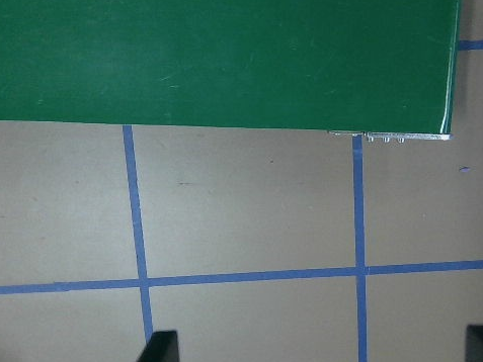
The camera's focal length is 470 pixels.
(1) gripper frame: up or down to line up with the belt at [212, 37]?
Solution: up
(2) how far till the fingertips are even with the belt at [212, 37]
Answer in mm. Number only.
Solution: 275
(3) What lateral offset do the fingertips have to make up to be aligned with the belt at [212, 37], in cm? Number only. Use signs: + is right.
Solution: -7.7
